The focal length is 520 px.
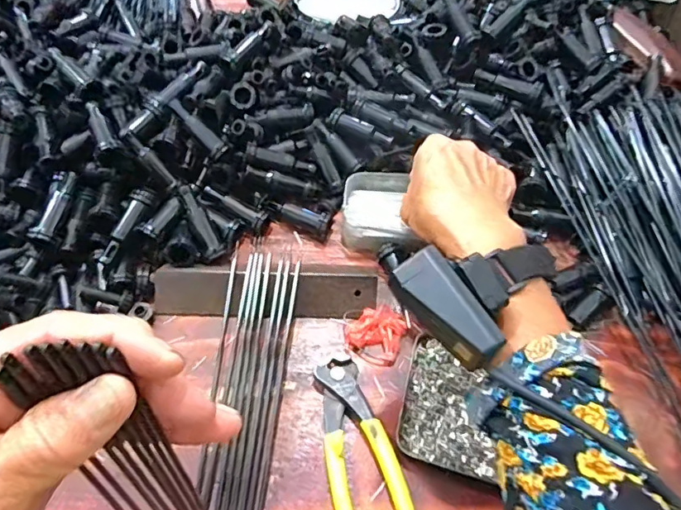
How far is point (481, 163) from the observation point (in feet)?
1.247

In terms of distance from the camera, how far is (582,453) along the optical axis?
25.9 cm

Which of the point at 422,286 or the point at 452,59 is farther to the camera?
the point at 452,59

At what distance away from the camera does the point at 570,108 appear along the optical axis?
0.526 m

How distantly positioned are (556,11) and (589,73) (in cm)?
7.7

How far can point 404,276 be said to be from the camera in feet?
0.994

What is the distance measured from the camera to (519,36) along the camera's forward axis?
1.744ft

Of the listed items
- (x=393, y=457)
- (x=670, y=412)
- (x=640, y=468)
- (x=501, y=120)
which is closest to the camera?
(x=640, y=468)

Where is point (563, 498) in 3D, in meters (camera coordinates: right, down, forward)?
(0.105, 0.114, 0.254)

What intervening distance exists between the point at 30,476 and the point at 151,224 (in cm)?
28.2

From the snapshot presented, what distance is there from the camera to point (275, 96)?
51.4cm

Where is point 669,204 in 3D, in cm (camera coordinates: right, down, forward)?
(27.5, -4.3, 43.9)

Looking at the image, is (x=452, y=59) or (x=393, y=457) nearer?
(x=393, y=457)

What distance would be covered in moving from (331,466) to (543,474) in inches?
5.66

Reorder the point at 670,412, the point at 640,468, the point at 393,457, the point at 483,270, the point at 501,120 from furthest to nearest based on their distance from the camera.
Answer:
the point at 501,120 > the point at 670,412 > the point at 393,457 > the point at 483,270 > the point at 640,468

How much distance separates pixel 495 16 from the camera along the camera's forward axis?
54.7 centimetres

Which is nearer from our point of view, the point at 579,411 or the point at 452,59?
the point at 579,411

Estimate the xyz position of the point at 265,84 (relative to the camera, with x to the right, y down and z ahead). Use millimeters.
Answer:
(-74, -167, 502)

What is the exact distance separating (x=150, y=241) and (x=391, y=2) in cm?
43.1

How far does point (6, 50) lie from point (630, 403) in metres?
0.623

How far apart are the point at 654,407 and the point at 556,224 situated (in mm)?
168

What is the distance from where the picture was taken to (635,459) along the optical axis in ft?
0.861

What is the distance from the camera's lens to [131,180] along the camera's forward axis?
447 millimetres
